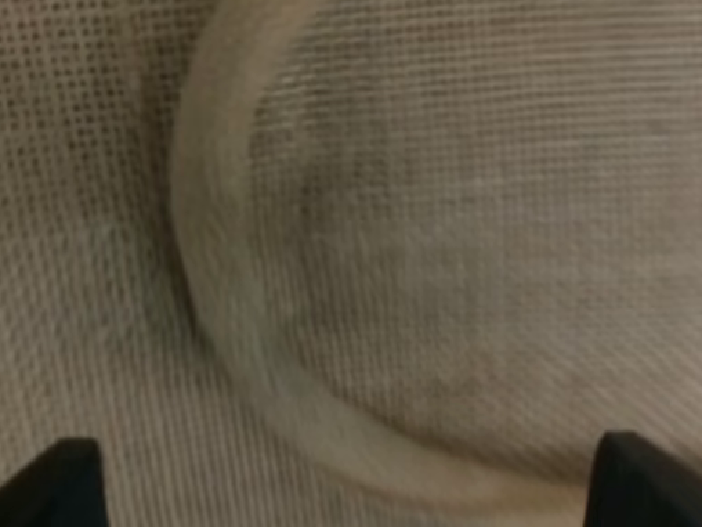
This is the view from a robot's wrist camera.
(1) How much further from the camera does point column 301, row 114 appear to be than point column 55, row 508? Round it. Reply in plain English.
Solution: Depth difference is 2 in.
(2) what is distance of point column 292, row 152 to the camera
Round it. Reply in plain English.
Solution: Maybe 6 in.
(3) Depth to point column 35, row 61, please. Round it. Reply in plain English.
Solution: It's roughly 6 in from the lens.
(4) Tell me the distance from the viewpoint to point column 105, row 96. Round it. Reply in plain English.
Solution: 6 in from the camera.
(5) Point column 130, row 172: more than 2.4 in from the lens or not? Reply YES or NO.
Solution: YES
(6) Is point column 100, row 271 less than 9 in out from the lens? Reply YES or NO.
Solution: YES
